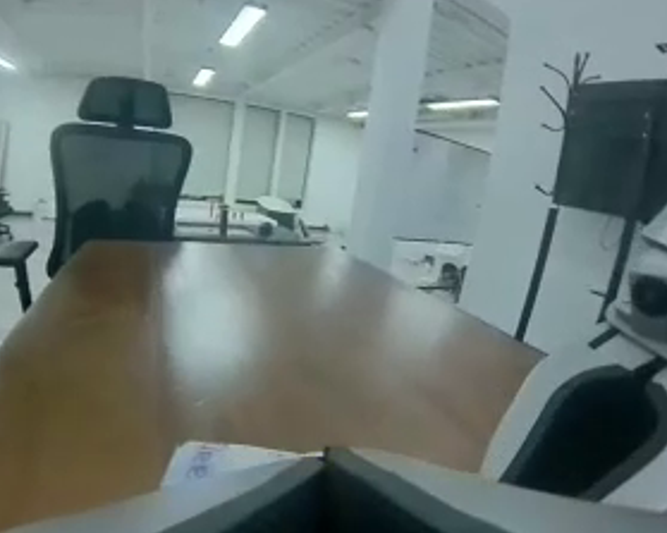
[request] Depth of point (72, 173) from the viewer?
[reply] 110 cm.
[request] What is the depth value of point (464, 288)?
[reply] 267 cm.
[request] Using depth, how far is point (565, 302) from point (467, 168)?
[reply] 152 cm.
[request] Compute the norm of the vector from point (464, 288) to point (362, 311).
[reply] 238 cm.
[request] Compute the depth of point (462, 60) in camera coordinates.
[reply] 379 cm.
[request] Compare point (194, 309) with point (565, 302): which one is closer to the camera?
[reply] Point (194, 309).
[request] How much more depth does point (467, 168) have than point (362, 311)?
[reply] 251 cm.
